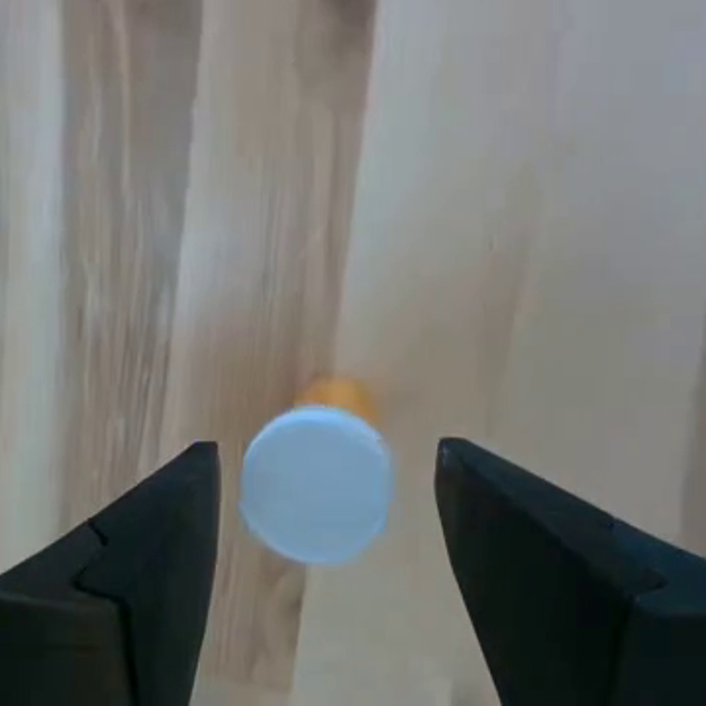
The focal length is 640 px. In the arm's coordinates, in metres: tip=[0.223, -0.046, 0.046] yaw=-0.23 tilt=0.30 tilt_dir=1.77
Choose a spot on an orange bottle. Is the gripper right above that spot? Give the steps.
Orange bottle: at (318, 481)
Spot straight below the gripper: (327, 470)
Offset right in the image ≈ -0.002 m
Offset up in the image ≈ -0.001 m
Image right, in the arm's axes = (cos(yaw), sin(yaw)) = (cos(-0.23), sin(-0.23)) = (0.974, -0.228)
Image up, in the arm's axes = (-sin(yaw), cos(yaw)) = (0.228, 0.974)
Move = offset right × image right + offset up × image up = -0.002 × (0.974, -0.228) + (-0.001) × (0.228, 0.974) = (-0.002, -0.001) m
Target = tip + move = (0.223, -0.046) + (-0.002, -0.001) = (0.221, -0.047) m
Distance to move = √((-0.002)² + (-0.001)²) = 0.002 m
Lined up (within 0.02 m)? 0.002 < 0.02, so yes
